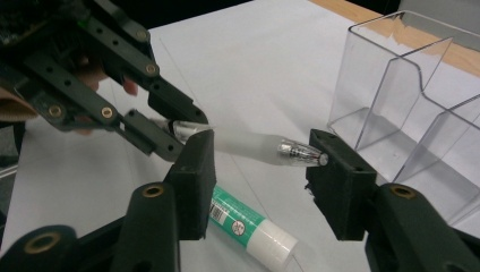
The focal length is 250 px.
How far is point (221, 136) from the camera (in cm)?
12.7
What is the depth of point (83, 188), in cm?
22.7
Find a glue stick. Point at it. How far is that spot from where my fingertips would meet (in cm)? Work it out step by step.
Where the fingertips would meet: at (258, 150), depth ~ 11.2 cm
Glue stick: at (267, 241), depth ~ 15.7 cm
Forward = object depth - fingertip depth = 15.7 - 11.2 = 4.5 cm
Right of the fingertips ~ 0.9 cm
Down from the fingertips ~ 6.1 cm
Distance = sqrt(forward**2 + right**2 + down**2) = sqrt(4.5**2 + 0.9**2 + 6.1**2) = 7.6 cm
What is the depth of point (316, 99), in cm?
28.4
